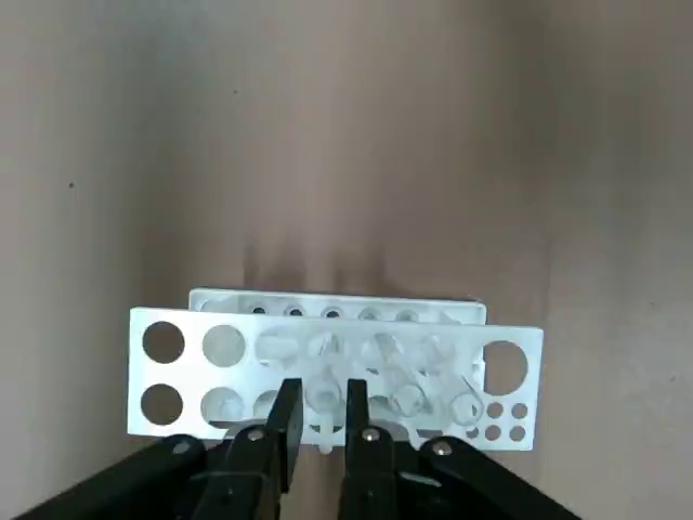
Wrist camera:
ok so the spot at (526, 139) and the test tubes located at (406, 401), which one is further away from the camera in this shot
Answer: spot at (526, 139)
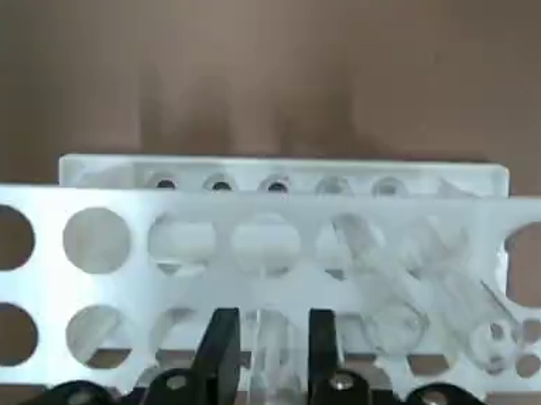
ok so the spot at (355, 345) and the spot at (113, 72), which one is further away from the camera in this shot
Answer: spot at (113, 72)
